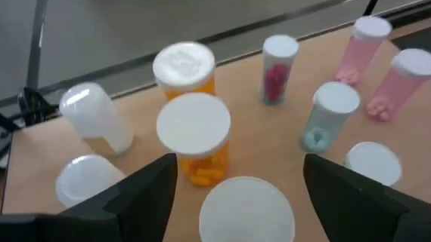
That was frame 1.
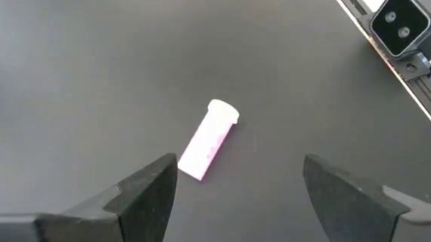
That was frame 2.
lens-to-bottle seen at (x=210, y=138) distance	19 cm
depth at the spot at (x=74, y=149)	22 cm
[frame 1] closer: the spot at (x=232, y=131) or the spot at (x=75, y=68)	The spot at (x=232, y=131)
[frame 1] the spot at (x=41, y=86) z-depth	152 cm
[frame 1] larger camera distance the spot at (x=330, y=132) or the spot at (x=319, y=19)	The spot at (x=319, y=19)
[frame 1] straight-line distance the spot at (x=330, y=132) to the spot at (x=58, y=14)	239 cm
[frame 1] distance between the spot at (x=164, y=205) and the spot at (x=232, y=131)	14 cm
